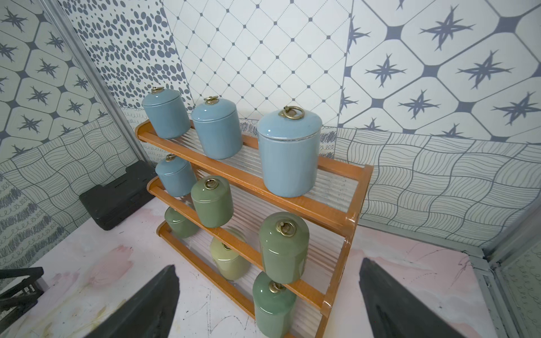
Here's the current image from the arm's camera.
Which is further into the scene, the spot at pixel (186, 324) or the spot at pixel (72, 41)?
the spot at pixel (72, 41)
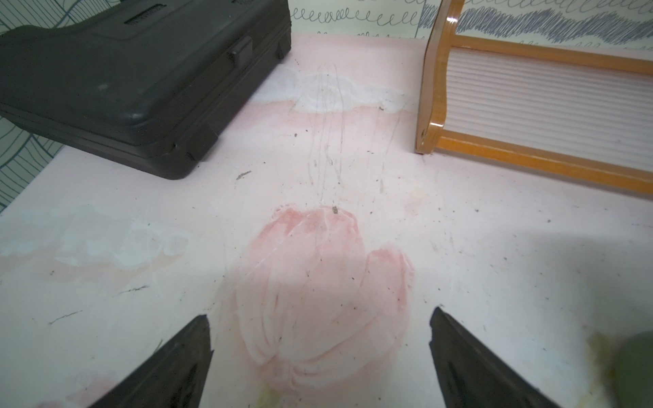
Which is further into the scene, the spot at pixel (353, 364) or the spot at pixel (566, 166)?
the spot at pixel (566, 166)
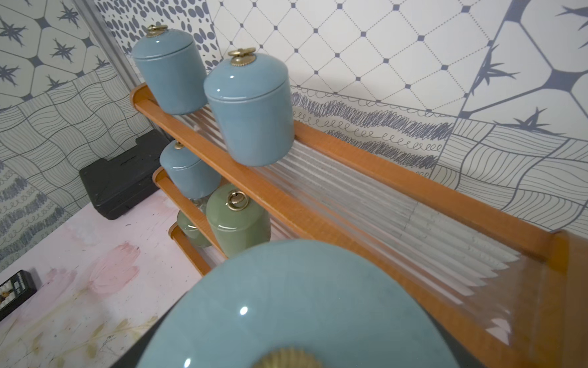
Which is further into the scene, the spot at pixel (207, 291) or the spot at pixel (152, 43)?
the spot at pixel (152, 43)
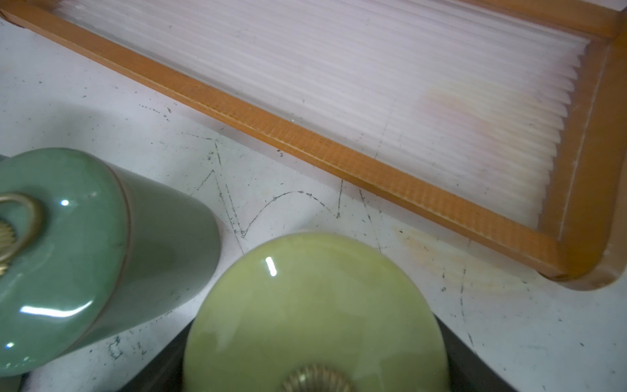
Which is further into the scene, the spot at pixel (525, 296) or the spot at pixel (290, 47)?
the spot at pixel (290, 47)
